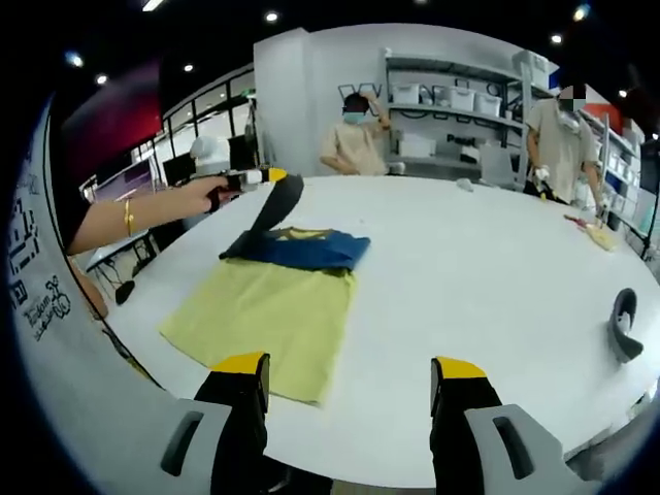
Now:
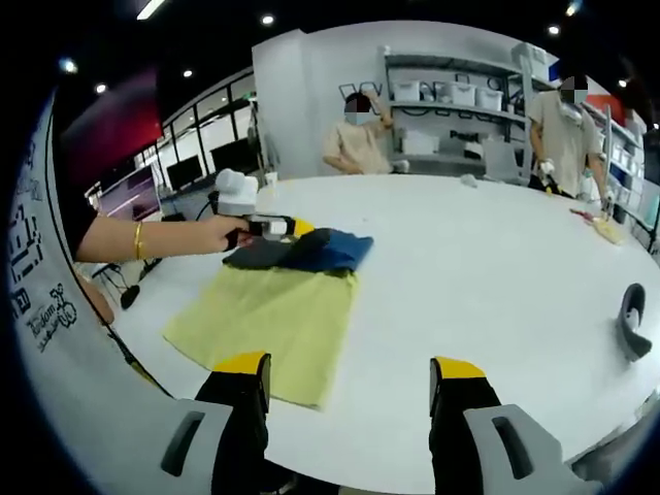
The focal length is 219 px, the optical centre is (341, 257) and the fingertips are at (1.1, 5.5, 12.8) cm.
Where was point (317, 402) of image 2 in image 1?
[316, 399]
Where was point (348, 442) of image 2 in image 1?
[348, 439]
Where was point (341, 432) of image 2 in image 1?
[341, 429]
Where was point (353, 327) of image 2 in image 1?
[350, 327]
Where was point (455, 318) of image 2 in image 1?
[451, 320]
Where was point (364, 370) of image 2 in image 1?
[363, 368]
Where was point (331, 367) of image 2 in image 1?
[330, 365]
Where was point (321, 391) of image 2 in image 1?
[321, 388]
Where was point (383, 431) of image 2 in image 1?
[382, 428]
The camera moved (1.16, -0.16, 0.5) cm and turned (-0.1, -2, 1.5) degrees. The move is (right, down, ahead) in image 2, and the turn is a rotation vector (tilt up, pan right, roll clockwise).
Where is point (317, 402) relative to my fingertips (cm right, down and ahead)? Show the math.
Same point in image 1: (316, 399)
Lens distortion: too large to triangulate
Depth by eye ≈ 22.4 cm
Right of the camera ≈ -3.0 cm
Down from the camera ≈ 17.9 cm
Offset = (right, down, depth) − fingertips = (-3.0, 17.9, 22.4) − (1.1, 5.5, 12.8) = (-4.1, 12.4, 9.6) cm
Between the fingers? no
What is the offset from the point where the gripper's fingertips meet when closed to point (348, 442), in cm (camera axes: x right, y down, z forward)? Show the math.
Same point in image 1: (348, 439)
Lens distortion: too large to triangulate
Depth by eye ≈ 17.7 cm
Right of the camera ≈ 0.8 cm
Down from the camera ≈ 20.6 cm
Offset = (right, down, depth) − fingertips = (0.8, 20.6, 17.7) − (1.1, 5.5, 12.8) = (-0.3, 15.1, 4.9) cm
Between the fingers? no
